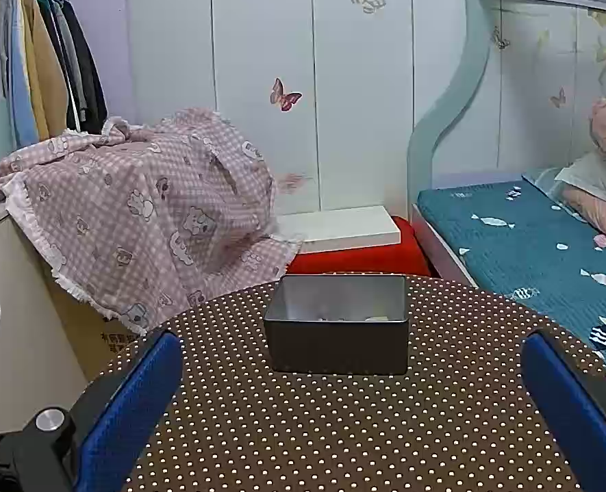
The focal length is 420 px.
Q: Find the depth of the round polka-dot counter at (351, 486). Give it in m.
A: I'd say 0.295 m.
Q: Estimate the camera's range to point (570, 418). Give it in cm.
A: The camera is 7.8 cm from point (570, 418).
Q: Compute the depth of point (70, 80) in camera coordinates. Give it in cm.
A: Looks like 124.4 cm.
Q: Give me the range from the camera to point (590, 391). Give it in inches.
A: That's 2.9 in.
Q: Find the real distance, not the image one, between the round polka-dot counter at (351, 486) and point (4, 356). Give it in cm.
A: Somewhere around 98.7 cm.
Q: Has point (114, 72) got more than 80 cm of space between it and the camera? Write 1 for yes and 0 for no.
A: 1
